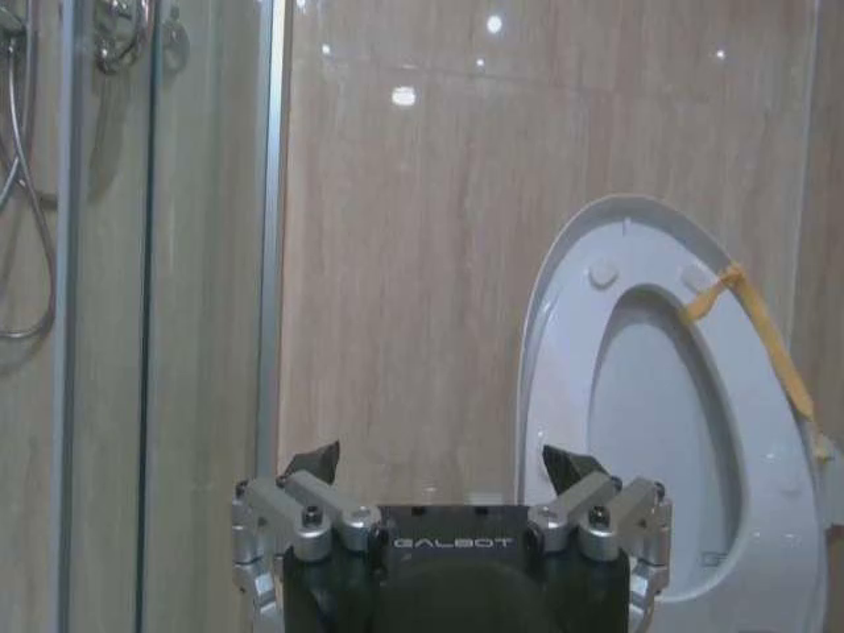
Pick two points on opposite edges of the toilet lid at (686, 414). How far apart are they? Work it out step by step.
Real size ≈ 35.6 cm
Opposite edges: (517, 414), (791, 414)
Size in the image = 791 − 517 = 274 px
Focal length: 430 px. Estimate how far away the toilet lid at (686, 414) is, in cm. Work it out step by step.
Depth = focal length × real size / size in the image = 430 × 35.6 / 274 = 55.9 cm
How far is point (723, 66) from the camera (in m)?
0.870
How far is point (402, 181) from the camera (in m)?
0.841
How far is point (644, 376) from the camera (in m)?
0.607
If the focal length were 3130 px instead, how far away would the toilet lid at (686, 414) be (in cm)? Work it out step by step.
Depth = focal length × real size / size in the image = 3130 × 35.6 / 274 = 406.7 cm
